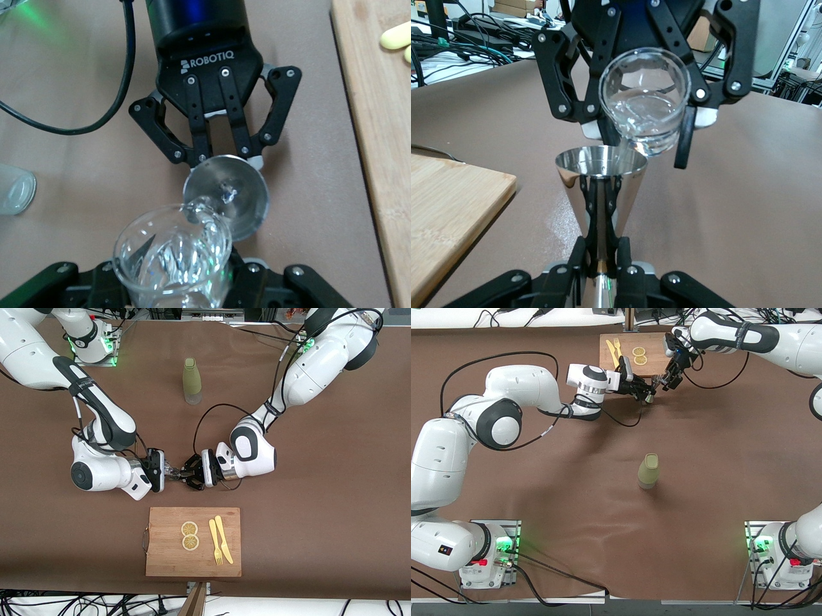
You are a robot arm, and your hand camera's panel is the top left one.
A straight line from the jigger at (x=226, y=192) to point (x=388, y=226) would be 13.7 centimetres long.
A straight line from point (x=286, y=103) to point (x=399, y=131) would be 11.8 centimetres long.
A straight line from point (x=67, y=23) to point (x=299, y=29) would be 45.6 centimetres long.
